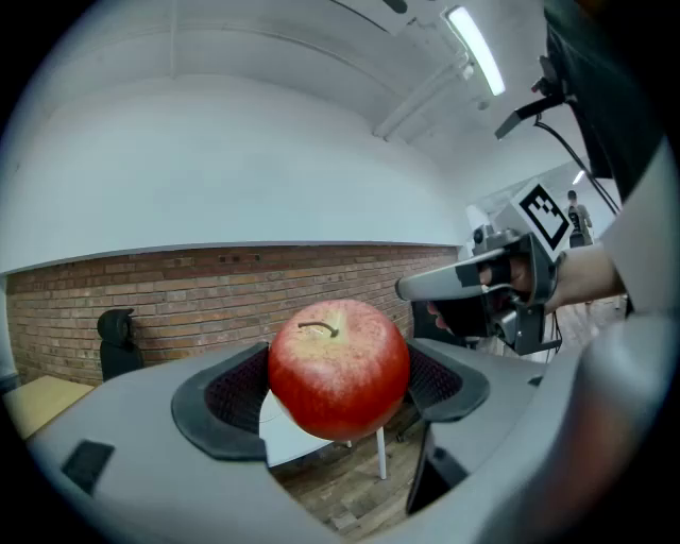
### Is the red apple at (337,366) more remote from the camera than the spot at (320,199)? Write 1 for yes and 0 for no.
0

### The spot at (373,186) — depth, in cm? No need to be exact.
around 130 cm

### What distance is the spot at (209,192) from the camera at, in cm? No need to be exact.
around 61 cm

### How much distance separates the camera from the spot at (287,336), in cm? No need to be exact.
around 7 cm

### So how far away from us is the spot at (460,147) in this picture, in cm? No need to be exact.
around 222 cm

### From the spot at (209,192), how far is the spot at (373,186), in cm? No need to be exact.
around 121 cm

